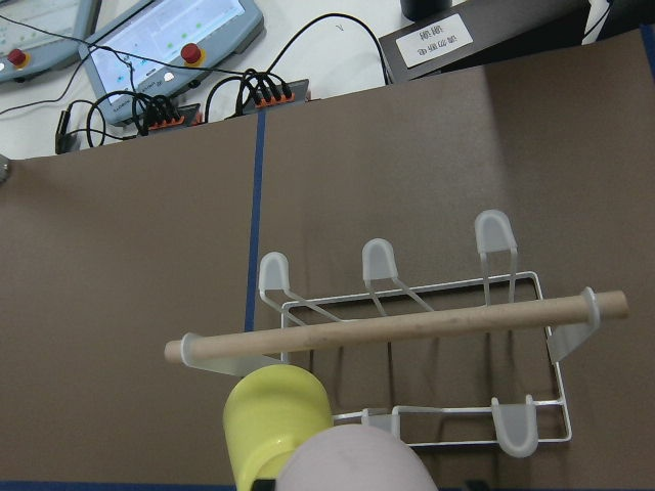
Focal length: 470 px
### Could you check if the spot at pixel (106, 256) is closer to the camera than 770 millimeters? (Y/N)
Y.

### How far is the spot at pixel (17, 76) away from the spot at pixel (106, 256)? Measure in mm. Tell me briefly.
546 millimeters

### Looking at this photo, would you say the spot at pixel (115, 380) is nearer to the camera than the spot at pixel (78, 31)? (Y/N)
Y.

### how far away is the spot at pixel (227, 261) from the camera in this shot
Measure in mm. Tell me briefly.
The spot at pixel (227, 261) sits about 500 millimeters away.

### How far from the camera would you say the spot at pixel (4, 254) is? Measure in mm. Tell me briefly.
Maybe 599 millimeters.

